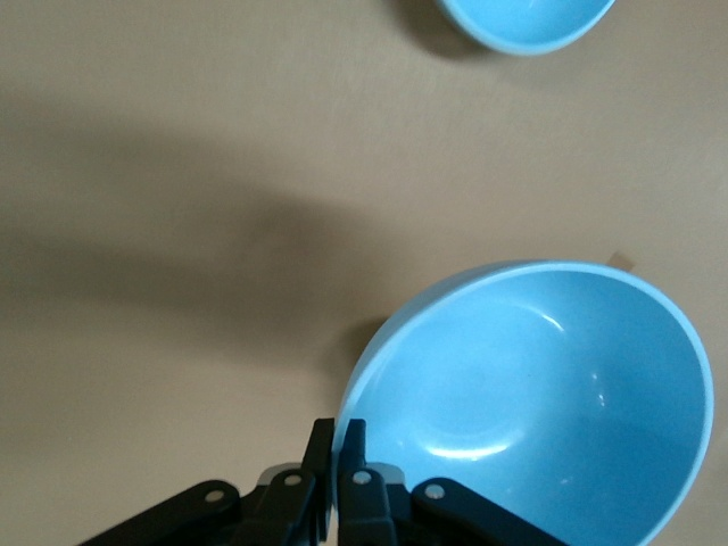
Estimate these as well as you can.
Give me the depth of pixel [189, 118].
Roughly 0.291 m
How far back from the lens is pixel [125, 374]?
Roughly 0.348 m
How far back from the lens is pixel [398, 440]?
Roughly 0.186 m
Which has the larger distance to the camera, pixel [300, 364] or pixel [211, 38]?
Pixel [300, 364]
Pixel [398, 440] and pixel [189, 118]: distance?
Roughly 0.243 m
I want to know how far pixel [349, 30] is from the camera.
Roughly 0.292 m
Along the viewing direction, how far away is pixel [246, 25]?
Roughly 0.278 m
